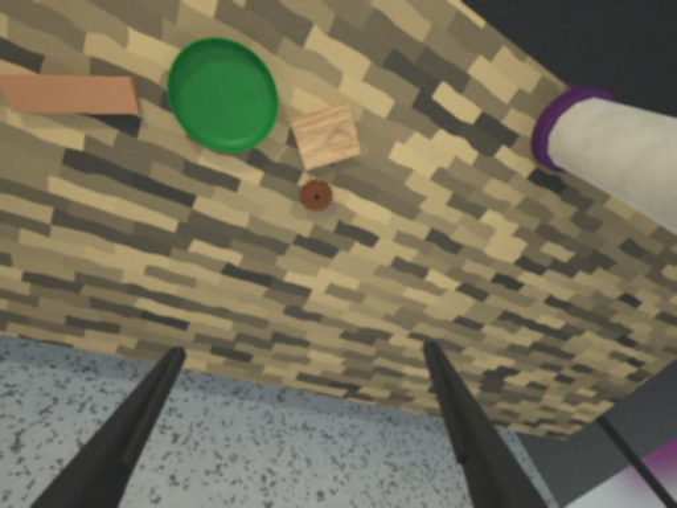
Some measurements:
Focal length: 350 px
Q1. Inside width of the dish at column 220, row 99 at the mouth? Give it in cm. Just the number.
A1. 9.5

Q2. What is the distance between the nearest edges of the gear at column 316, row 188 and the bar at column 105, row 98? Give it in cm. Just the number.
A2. 16.6

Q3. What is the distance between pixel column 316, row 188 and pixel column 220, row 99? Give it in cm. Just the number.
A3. 12.6

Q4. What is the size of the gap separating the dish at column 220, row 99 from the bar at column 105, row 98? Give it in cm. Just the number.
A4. 3.0

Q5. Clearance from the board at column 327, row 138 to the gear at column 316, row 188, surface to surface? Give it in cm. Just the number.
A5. 1.4

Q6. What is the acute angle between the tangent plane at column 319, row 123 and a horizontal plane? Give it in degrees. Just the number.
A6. 0

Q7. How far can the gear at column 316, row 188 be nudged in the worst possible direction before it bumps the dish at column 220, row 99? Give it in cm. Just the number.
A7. 6.5

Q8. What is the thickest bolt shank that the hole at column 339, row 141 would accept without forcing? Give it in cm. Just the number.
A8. 2.6

